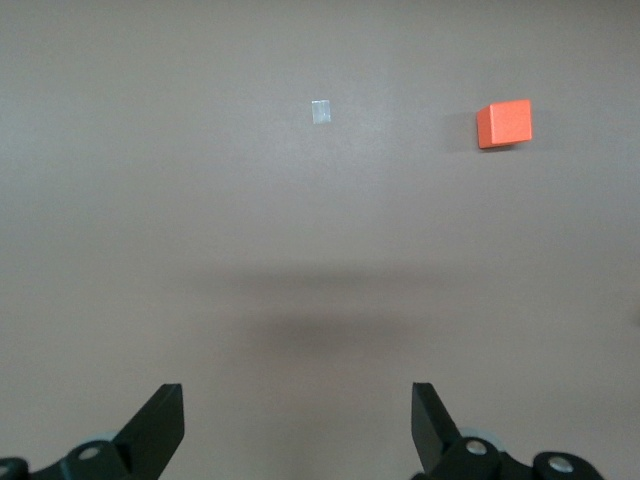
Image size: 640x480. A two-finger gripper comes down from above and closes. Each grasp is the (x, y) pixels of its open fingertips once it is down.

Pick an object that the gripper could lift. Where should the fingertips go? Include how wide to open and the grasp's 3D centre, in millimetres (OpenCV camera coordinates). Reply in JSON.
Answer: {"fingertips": [[497, 160], [503, 92]], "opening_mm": 86, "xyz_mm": [233, -154, 506]}

